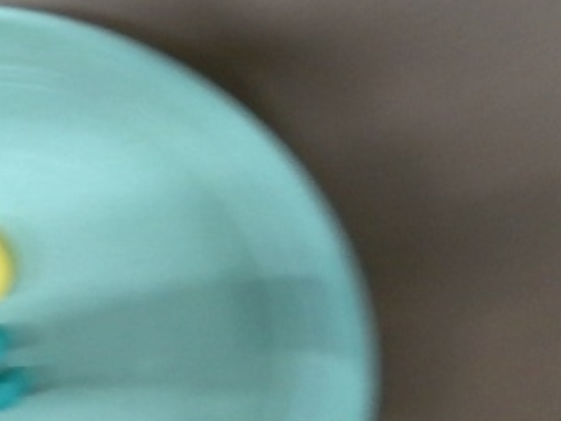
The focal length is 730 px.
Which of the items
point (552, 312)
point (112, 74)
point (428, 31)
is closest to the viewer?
point (112, 74)

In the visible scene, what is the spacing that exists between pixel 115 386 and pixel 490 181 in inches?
4.66

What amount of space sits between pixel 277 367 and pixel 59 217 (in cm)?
7.2

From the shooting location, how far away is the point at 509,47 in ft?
0.632

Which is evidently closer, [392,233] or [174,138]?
[174,138]

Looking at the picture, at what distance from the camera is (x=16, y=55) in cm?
16.7

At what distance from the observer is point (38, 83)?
0.571 ft

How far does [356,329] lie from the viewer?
0.608ft

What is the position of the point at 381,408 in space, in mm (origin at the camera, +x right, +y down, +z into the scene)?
(29, 58, 224)

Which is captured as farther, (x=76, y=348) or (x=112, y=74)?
(x=76, y=348)

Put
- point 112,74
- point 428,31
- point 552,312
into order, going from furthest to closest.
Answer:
point 552,312
point 428,31
point 112,74

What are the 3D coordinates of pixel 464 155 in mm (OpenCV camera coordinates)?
(48, -15, 200)

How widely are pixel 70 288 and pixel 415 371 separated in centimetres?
10.2

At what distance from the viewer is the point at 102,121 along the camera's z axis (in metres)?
0.180

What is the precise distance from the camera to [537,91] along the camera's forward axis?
197 mm

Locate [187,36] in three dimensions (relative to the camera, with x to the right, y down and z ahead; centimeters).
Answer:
(-2.4, -4.5, 18.4)

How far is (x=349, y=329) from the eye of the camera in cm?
18.6

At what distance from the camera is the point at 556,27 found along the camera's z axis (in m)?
0.192

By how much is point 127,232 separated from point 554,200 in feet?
0.379

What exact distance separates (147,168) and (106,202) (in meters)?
0.015

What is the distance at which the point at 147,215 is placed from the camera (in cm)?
19.2

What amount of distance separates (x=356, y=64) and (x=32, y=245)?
99 millimetres

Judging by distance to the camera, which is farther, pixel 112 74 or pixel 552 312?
pixel 552 312
